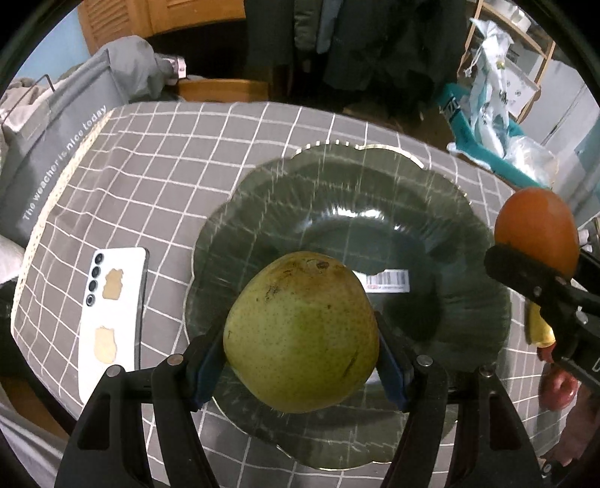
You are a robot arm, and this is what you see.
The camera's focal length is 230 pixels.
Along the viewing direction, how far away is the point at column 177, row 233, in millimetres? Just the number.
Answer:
199
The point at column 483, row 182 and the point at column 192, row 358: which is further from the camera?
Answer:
point at column 483, row 182
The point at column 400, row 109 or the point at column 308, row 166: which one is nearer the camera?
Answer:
point at column 308, row 166
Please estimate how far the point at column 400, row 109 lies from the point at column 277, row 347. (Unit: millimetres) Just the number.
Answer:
795
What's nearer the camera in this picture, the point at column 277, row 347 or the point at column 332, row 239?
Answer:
point at column 277, row 347
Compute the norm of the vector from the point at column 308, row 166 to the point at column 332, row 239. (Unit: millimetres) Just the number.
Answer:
65
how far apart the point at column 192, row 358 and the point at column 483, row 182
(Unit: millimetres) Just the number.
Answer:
342
